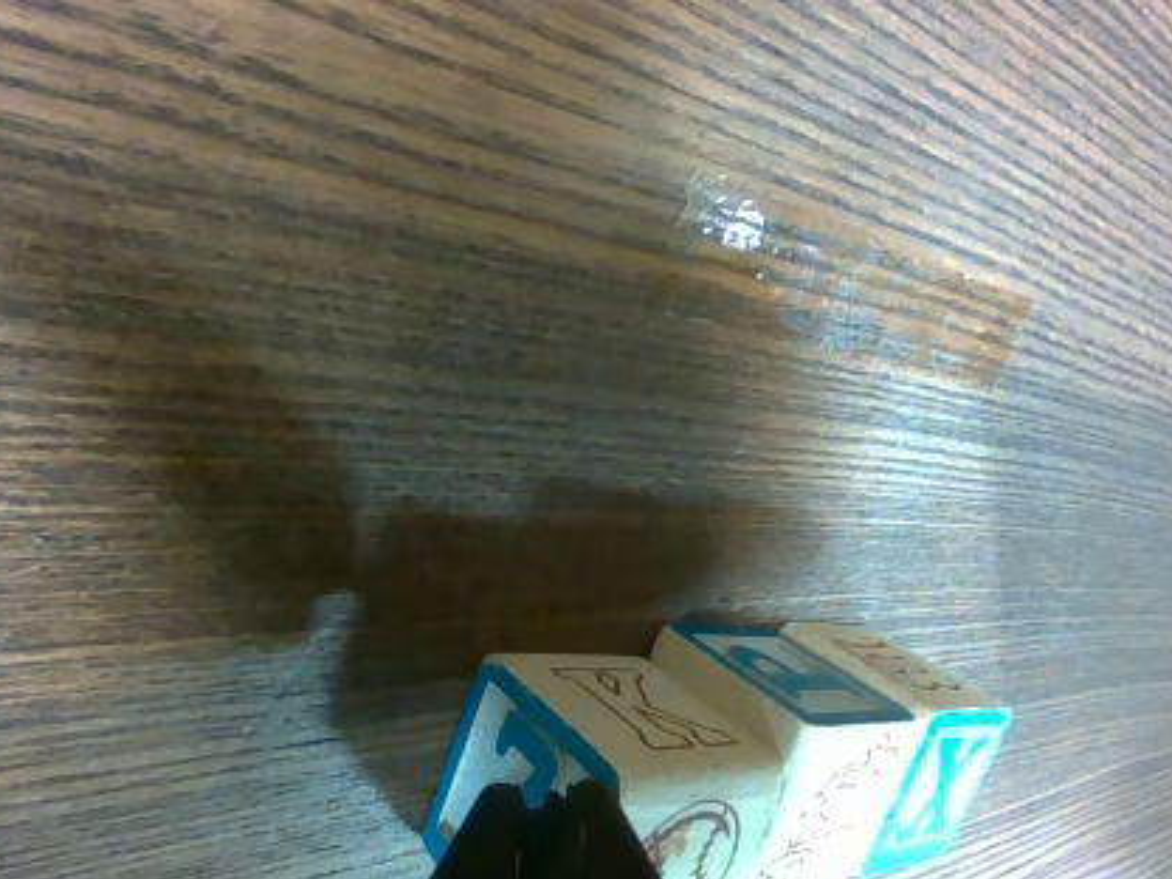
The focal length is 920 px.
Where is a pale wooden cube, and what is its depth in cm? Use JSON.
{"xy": [570, 717], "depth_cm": 10.8}
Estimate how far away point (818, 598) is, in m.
0.162
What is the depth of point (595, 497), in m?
0.122
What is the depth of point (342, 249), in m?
0.090
